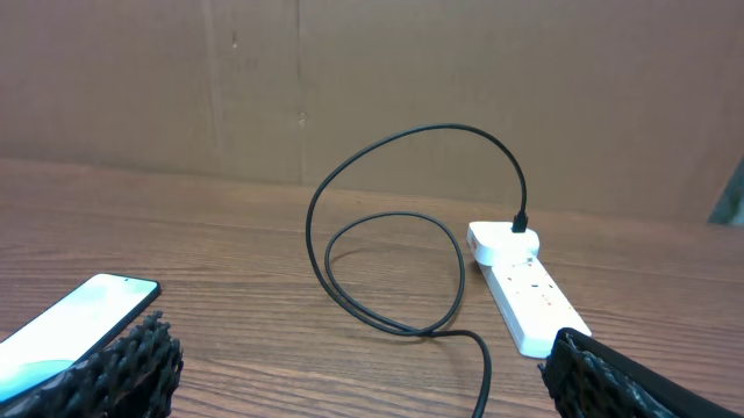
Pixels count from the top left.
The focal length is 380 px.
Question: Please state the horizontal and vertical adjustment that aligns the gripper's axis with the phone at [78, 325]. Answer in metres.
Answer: left: 0.252 and down: 0.156

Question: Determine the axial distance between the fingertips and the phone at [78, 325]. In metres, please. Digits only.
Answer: 0.178

